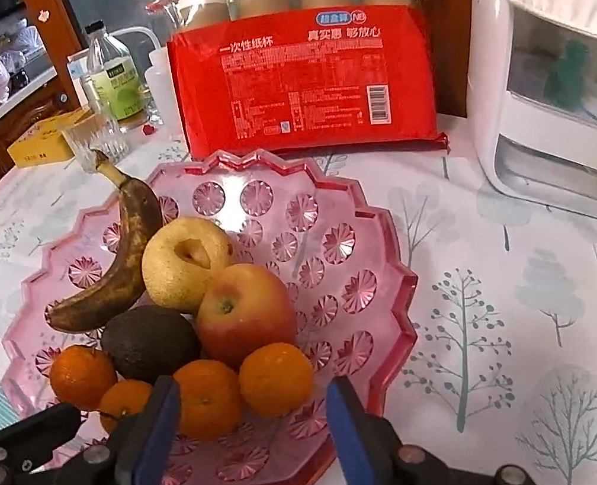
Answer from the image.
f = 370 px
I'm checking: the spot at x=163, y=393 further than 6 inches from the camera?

no

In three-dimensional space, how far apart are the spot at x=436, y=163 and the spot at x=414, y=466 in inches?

14.4

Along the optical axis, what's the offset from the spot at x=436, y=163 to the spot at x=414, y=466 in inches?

-12.3

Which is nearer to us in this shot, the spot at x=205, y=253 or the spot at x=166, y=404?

spot at x=166, y=404

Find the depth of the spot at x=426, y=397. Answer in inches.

8.3

